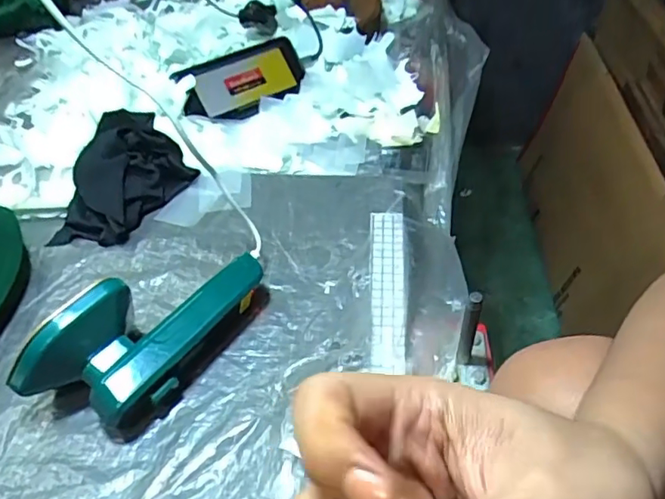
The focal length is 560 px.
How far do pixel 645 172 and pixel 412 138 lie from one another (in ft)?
3.584

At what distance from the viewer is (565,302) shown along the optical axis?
4.651 feet

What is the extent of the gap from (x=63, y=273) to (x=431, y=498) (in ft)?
1.471

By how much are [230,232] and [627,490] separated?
446mm

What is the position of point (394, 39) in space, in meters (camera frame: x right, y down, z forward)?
(0.084, -0.284, 0.758)

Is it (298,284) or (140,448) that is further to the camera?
(298,284)

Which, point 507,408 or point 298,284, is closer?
point 507,408

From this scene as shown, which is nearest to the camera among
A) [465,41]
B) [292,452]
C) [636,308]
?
[636,308]

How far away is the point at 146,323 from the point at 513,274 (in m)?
1.347

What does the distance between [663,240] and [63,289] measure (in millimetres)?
1497

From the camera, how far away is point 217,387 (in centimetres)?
44.1

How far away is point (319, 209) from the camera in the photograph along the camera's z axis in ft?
1.900

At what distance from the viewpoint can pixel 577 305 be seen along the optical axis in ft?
4.634

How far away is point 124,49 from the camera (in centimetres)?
72.3

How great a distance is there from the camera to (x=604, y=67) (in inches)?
56.31

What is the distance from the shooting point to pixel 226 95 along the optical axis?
0.692 metres

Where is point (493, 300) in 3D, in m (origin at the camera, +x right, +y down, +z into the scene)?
(0.431, 0.136, 1.479)

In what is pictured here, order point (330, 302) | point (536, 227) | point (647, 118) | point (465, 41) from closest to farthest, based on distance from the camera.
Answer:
point (330, 302)
point (465, 41)
point (647, 118)
point (536, 227)

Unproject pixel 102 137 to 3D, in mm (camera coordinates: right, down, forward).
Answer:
(-236, -115, 596)

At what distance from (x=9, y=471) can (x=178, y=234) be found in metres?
0.239

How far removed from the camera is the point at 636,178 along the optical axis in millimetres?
1467

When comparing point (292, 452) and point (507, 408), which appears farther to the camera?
point (292, 452)

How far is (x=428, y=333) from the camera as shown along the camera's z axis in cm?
47.0
